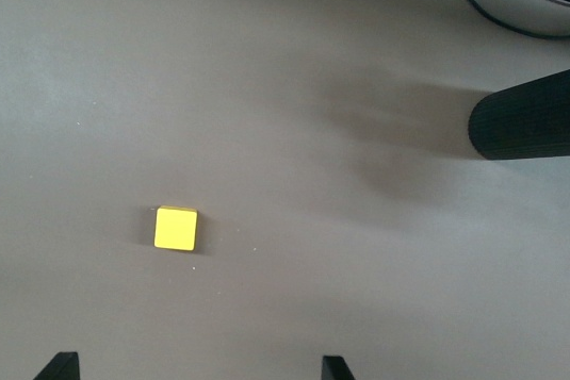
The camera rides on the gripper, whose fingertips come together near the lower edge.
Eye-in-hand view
> Measure the gap from the fingertips to the yellow block.
36.2 cm
